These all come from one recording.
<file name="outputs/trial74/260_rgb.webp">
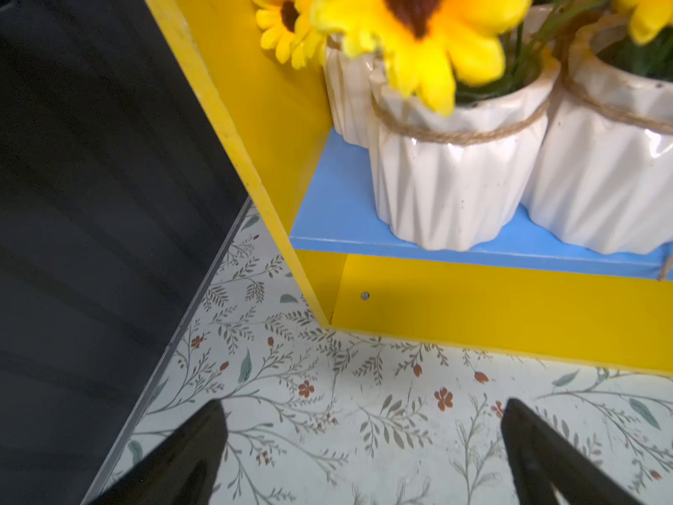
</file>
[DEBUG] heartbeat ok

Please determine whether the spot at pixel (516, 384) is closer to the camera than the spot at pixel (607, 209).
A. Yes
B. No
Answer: B.
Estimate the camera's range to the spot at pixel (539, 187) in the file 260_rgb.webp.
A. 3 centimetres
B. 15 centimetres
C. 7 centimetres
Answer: B.
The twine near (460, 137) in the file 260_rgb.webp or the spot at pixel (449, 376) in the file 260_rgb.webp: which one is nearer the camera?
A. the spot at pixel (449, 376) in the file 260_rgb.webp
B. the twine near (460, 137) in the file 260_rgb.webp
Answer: B.
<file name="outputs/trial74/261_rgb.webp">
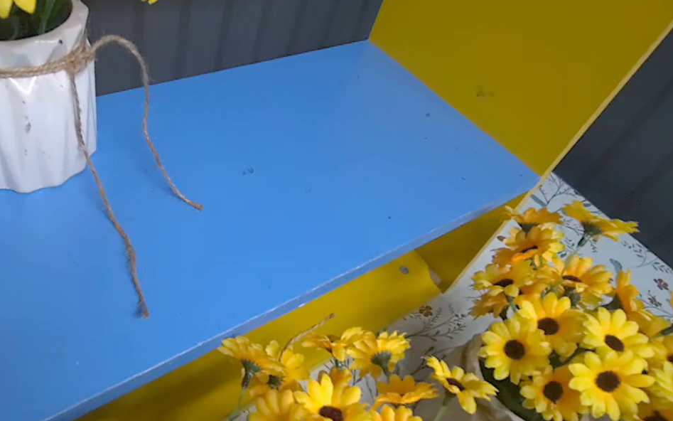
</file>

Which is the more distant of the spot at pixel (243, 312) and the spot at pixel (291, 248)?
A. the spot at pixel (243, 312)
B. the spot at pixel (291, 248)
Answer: B.
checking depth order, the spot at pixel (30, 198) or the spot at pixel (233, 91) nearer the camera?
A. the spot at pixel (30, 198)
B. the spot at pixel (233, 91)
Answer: A.
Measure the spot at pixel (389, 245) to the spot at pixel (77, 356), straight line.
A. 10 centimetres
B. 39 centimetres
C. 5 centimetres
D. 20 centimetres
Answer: D.
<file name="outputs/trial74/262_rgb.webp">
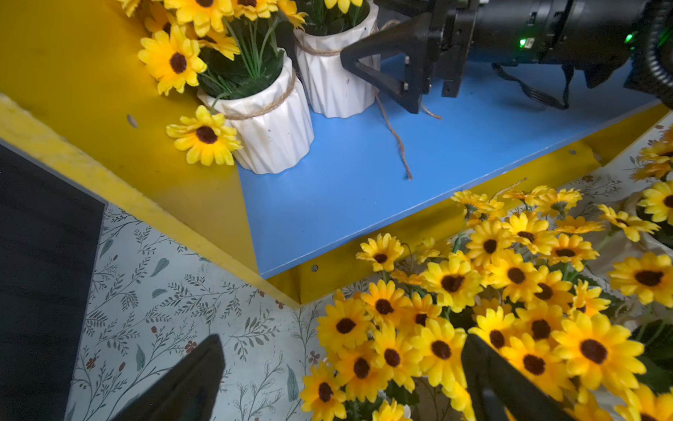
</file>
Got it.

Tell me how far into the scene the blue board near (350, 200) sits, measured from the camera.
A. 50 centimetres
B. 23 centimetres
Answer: B.
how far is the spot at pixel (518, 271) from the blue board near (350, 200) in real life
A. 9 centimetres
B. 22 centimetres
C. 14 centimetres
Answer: C.
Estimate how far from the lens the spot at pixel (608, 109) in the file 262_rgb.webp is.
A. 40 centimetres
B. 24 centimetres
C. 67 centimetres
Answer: B.
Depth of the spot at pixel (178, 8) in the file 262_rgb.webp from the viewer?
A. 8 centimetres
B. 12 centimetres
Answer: B.
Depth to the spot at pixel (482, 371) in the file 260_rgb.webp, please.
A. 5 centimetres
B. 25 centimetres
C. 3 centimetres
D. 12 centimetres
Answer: B.
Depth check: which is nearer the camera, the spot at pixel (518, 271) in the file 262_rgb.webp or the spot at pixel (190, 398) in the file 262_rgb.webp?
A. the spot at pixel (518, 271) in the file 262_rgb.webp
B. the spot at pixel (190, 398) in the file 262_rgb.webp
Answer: B.
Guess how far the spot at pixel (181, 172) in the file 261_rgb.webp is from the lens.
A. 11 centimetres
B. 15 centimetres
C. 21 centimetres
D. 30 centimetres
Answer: D.
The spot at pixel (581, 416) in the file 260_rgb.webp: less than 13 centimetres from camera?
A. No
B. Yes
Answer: A.
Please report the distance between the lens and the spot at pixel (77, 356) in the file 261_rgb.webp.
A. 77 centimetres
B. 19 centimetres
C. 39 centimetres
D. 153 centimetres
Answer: B.
